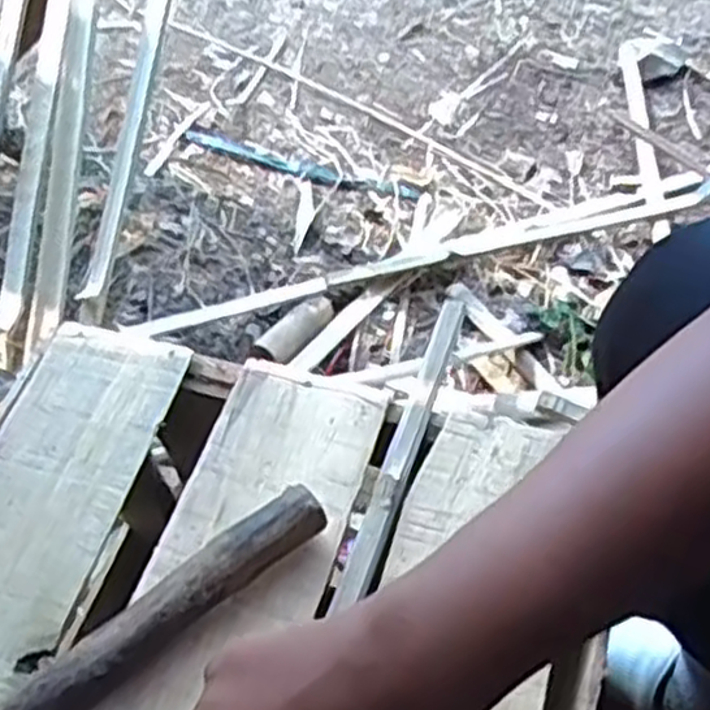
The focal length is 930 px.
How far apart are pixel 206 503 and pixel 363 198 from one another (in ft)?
2.298

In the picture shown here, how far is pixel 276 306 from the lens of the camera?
1.007 meters

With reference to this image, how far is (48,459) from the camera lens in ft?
1.722

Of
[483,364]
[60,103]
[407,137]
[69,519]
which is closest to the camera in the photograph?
[69,519]

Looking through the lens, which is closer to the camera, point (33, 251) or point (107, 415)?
point (107, 415)

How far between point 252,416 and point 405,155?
736mm

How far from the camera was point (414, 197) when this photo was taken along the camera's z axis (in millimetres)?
1139

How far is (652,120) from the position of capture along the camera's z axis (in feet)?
4.093

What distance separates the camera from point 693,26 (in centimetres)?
135.8

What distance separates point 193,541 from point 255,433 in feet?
0.244

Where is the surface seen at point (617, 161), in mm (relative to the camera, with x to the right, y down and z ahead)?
(326, -240, 1193)

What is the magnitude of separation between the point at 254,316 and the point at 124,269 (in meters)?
0.165

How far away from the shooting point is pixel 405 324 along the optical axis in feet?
3.387

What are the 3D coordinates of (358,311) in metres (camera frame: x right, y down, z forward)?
(0.003, -0.046, 1.014)

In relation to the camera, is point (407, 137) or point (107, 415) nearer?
point (107, 415)

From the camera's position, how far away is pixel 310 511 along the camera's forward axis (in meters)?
0.474

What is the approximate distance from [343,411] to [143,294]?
0.550m

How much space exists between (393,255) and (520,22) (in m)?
0.494

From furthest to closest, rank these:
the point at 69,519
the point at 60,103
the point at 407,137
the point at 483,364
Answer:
the point at 407,137
the point at 483,364
the point at 60,103
the point at 69,519

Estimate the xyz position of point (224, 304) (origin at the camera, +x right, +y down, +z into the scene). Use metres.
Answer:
(-0.143, -0.054, 1.012)

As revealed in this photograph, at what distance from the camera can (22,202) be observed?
88.2 centimetres

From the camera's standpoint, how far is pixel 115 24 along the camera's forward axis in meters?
1.355
